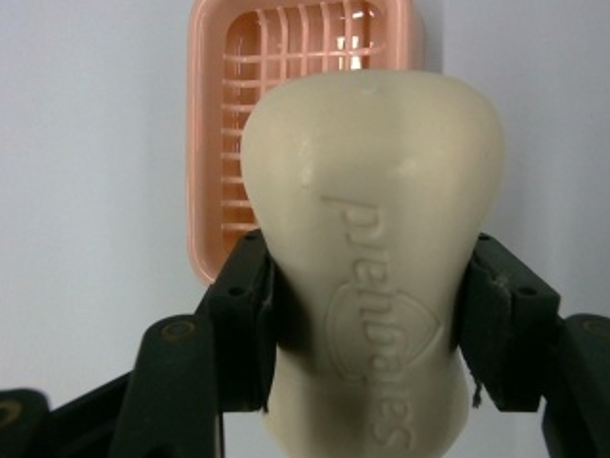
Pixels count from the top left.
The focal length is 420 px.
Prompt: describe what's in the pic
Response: A cream, waisted bar with raised lettering is held between two black gripper fingers, with a pink slatted dish behind it on a pale surface.

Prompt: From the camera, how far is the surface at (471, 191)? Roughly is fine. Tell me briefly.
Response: About 8 centimetres.

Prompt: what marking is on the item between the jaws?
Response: Raised lettering and a curved outline

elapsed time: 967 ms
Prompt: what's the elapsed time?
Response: The elapsed time is 967 ms.

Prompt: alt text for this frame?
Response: A black gripper holds a cream bar of soap near a pink slatted dish.

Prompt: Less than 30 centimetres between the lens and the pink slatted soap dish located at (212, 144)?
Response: Yep.

